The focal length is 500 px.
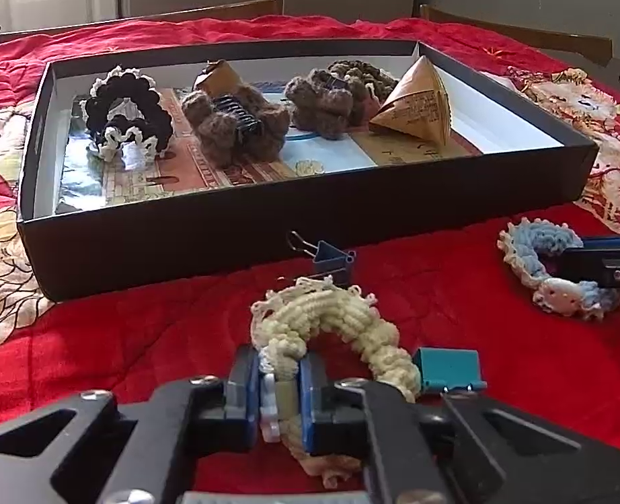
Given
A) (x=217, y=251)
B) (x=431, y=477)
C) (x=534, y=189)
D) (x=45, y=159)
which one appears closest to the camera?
(x=431, y=477)

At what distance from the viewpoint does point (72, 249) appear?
0.572 feet

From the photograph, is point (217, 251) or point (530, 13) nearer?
point (217, 251)

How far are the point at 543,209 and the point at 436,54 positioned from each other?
0.194 m

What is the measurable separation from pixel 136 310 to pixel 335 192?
0.094 meters

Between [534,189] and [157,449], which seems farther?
[534,189]

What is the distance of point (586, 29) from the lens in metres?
1.003

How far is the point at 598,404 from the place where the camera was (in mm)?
166

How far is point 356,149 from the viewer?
0.303 m

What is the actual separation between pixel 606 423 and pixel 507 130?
242 millimetres

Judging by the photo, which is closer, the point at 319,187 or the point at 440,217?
the point at 319,187

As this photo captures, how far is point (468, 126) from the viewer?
0.351m

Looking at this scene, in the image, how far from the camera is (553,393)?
0.561 feet

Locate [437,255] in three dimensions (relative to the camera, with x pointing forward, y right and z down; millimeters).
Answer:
(234, 61, 2)

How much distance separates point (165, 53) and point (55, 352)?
25.8 centimetres

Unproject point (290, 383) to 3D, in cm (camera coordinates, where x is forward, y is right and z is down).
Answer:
(13.2, -0.5, 3.6)

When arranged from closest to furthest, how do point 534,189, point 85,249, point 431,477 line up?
point 431,477, point 85,249, point 534,189

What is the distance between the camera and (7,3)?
50.40 inches

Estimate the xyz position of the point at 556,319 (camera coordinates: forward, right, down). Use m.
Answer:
(0.205, 0.111, 0.031)

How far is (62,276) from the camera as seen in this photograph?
17.9 centimetres

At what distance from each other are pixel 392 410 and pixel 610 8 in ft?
4.051

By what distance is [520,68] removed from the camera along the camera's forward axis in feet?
1.741

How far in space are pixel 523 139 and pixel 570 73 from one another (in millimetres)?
290
